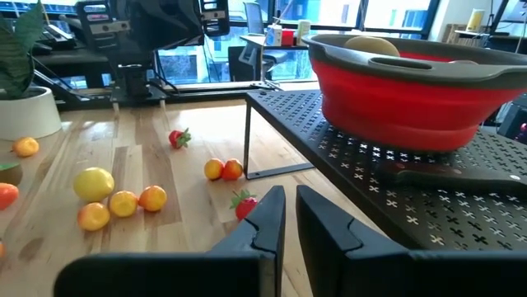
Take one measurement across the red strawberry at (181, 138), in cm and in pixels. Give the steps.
Actual size ≈ 3.8 cm
Endpoints: (170, 140), (190, 137)
Apparent size = √((190 − 170)² + (140 − 137)²) = 20 px
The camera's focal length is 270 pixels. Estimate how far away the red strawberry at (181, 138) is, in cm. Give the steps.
Depth = focal length × actual size / apparent size = 270 × 3.8 / 20 = 51.3 cm
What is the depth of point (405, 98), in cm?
18.0
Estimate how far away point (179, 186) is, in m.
0.390
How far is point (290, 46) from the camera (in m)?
2.426
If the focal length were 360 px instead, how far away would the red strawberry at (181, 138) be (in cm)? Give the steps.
Depth = focal length × actual size / apparent size = 360 × 3.8 / 20 = 68.4 cm
